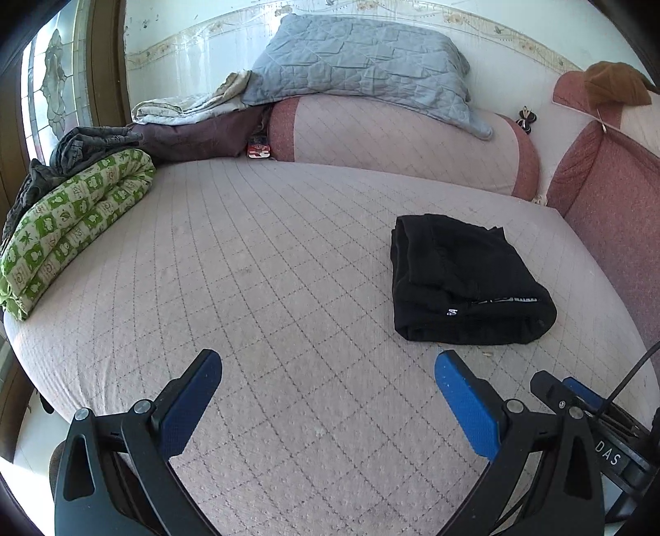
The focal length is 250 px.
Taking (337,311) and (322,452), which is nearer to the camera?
(322,452)

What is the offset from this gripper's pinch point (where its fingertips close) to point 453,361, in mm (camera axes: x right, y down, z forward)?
(55, 2, -34)

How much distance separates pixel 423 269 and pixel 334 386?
14.0 cm

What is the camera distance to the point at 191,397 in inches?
3.02

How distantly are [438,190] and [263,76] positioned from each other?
56.2 cm

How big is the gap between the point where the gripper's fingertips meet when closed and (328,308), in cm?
13.7

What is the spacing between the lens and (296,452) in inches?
6.23

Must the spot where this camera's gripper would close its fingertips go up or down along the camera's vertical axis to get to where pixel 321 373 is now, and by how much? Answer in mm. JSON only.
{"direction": "down", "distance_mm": 50}

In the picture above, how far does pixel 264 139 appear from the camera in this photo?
658mm

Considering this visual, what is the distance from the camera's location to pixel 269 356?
220 millimetres

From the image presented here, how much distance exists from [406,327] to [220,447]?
0.649 ft

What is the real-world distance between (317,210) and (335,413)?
0.327m

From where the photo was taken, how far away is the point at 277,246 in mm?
344

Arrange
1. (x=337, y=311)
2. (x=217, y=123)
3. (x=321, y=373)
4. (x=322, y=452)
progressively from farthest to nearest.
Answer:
(x=217, y=123), (x=337, y=311), (x=321, y=373), (x=322, y=452)

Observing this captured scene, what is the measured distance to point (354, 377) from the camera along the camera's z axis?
0.208 m

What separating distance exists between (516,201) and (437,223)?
46.4 cm

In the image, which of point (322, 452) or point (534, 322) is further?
point (534, 322)

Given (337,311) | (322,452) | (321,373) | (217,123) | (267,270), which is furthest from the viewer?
(217,123)

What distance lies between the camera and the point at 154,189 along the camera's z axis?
1.694ft

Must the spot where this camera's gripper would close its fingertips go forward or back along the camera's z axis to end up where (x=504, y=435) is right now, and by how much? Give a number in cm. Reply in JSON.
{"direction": "back", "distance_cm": 7.8}

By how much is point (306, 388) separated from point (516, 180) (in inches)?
29.36

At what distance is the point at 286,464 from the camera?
0.494ft

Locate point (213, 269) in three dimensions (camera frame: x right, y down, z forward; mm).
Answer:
(-148, -10, 306)

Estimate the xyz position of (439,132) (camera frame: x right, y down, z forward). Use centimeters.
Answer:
(28.6, -37.4, 53.5)

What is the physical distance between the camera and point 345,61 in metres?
0.473

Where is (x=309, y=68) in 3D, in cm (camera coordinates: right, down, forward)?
(-4.8, -54.6, 49.9)

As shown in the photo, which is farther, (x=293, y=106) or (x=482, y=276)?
(x=293, y=106)
